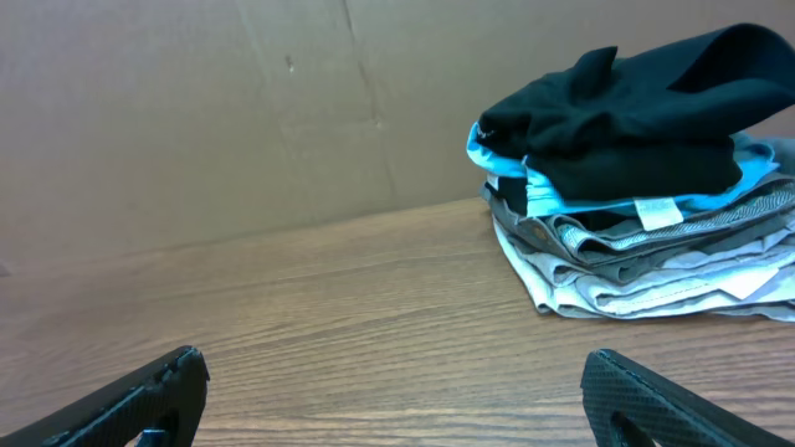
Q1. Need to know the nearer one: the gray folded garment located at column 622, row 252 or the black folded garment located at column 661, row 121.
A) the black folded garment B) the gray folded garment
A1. A) the black folded garment

